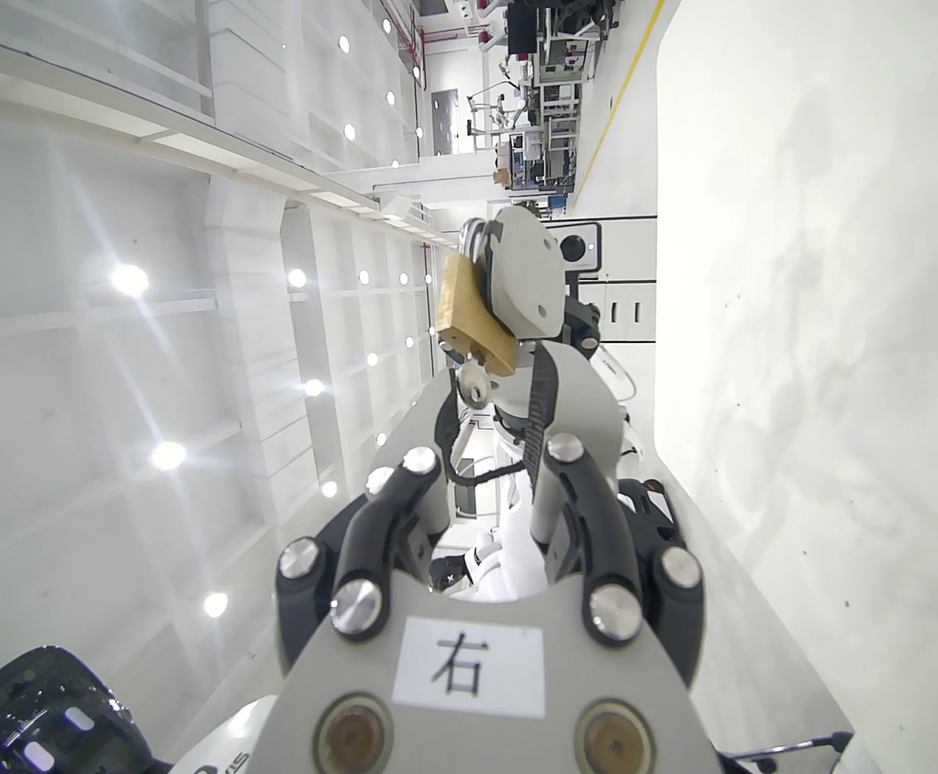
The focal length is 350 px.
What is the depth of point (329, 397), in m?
4.407
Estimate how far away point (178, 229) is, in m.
2.803
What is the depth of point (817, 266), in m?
0.221
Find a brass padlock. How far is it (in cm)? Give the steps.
Position in the image: (467, 326)
Endpoints: (443, 277), (498, 375)
Size in pixels = √((498 − 443)² + (375 − 277)²) = 112 px
Physical size ≈ 4.3 cm
Depth = focal length × physical size / size in pixels = 350 × 4.3 / 112 = 13.4 cm
